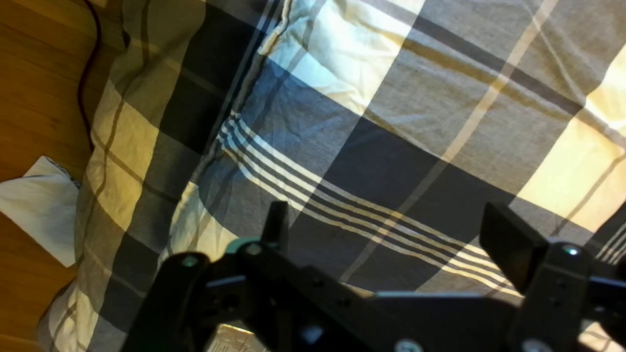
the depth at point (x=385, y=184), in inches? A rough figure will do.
12 in
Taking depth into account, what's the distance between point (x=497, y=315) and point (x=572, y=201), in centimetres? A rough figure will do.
30 cm
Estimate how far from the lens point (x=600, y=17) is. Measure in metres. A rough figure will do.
0.25 m
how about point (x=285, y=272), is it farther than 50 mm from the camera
Yep
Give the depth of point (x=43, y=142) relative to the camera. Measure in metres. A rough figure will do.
1.02 m
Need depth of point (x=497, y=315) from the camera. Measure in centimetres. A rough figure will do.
9 cm
